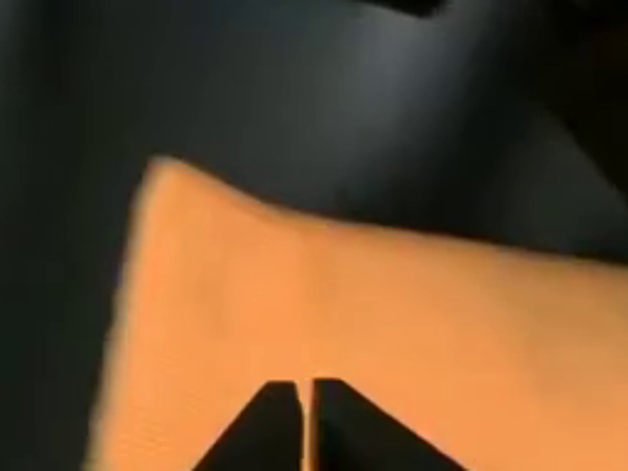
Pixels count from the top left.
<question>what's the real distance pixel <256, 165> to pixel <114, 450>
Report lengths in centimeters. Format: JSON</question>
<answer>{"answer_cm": 10.6}</answer>
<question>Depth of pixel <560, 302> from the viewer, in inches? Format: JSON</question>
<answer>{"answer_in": 9.1}</answer>
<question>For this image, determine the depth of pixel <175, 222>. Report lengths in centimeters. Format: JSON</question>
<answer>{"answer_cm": 21.7}</answer>
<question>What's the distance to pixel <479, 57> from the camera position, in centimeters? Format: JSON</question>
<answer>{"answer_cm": 32.0}</answer>
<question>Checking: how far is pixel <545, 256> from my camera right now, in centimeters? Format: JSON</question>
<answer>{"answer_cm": 24.7}</answer>
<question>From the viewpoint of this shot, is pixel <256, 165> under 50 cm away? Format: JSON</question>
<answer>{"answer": true}</answer>
